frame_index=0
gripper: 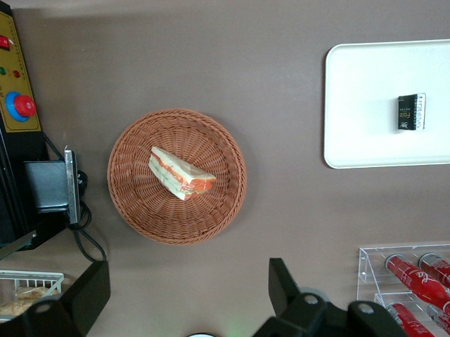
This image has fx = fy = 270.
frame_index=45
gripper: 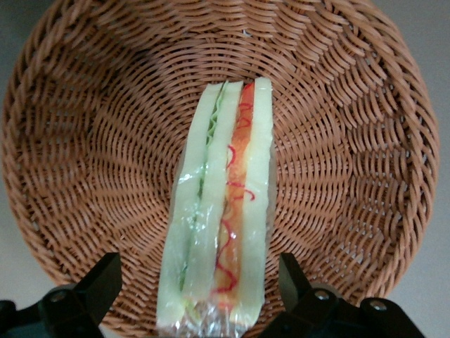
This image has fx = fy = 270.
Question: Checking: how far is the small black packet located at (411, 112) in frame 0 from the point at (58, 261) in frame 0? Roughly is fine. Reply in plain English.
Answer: It comes to 0.88m.

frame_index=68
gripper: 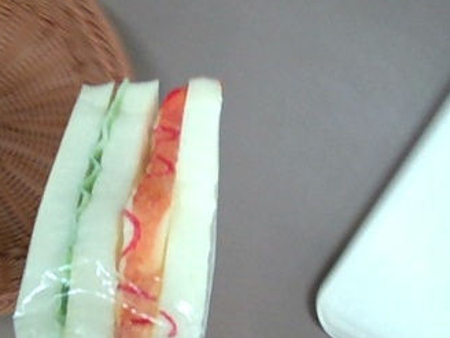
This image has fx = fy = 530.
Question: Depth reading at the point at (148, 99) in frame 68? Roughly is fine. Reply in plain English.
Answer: Estimated at 0.17m.

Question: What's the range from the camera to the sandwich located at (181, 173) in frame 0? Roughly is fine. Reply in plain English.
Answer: 0.51m from the camera.

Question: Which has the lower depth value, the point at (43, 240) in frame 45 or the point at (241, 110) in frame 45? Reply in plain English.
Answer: It's the point at (241, 110) in frame 45.

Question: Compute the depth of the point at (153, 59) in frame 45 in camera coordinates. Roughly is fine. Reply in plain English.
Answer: It's about 0.20m away.

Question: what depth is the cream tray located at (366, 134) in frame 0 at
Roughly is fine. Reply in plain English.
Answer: Depth: 0.61m.

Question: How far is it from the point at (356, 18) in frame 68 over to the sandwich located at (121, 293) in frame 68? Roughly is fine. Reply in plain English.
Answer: Close to 0.37m.

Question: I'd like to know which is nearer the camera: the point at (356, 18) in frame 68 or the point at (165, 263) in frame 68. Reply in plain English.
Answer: Pretty sure it's the point at (165, 263) in frame 68.

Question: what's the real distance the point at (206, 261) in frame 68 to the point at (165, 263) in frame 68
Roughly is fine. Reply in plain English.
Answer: It's about 0.01m.

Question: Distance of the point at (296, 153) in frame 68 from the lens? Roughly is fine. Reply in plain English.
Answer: That's 0.45m.

